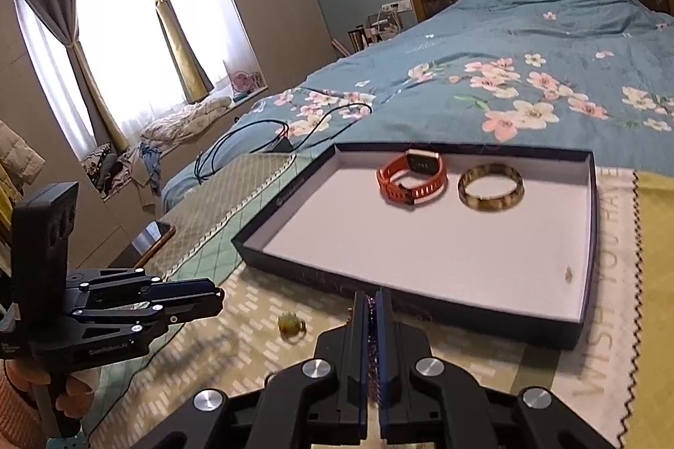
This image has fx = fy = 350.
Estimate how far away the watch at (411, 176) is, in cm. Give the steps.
True span ≈ 6.9 cm
Edges: (382, 192), (442, 160)
Apparent span = sqrt((442 - 382)^2 + (192 - 160)^2) = 68 px
Depth = focal length * true span / apparent span = 350 * 6.9 / 68 = 35.5 cm
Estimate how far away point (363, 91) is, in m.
1.055
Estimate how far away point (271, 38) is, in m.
2.334
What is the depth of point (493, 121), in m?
0.530
